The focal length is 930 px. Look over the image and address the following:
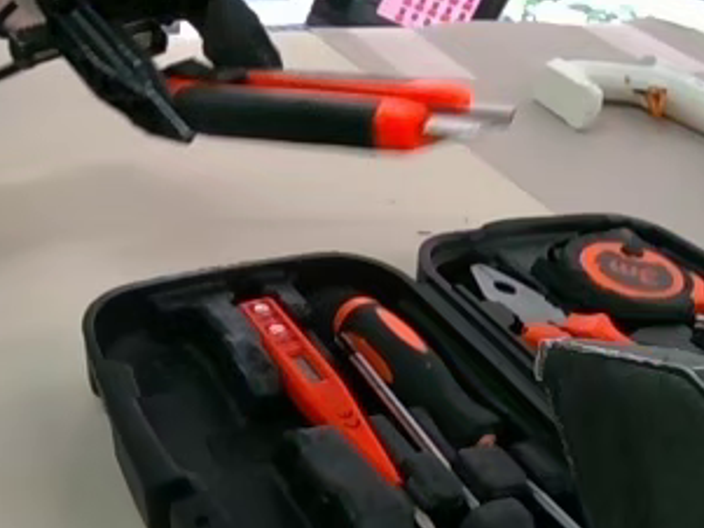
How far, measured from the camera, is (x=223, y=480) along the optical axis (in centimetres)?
29.1

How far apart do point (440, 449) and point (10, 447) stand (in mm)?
144

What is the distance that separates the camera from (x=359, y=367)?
341 mm

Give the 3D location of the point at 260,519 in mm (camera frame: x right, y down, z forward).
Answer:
(-28, 79, 280)

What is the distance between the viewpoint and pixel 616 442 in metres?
0.091

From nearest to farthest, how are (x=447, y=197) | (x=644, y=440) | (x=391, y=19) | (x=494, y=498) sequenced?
(x=644, y=440), (x=494, y=498), (x=447, y=197), (x=391, y=19)

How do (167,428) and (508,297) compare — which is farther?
(508,297)

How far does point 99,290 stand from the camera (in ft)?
1.271

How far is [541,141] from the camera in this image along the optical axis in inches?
24.96

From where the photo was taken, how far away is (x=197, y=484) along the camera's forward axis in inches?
10.35

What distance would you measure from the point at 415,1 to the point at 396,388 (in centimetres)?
86.1

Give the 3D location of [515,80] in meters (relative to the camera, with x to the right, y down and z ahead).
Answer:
(0.120, -0.137, 0.738)

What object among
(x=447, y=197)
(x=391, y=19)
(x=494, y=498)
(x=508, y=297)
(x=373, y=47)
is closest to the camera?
(x=494, y=498)

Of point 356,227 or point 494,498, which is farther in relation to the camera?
point 356,227

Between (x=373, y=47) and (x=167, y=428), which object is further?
(x=373, y=47)

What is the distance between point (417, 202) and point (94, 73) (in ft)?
0.760

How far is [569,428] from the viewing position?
102 mm

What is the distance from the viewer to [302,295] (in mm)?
372

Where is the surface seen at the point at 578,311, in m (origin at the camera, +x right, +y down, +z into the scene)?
(0.092, 0.021, 0.404)

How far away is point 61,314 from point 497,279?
0.185 meters

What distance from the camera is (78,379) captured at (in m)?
0.335

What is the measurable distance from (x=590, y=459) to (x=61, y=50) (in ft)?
0.957

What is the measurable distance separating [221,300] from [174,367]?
0.035 m
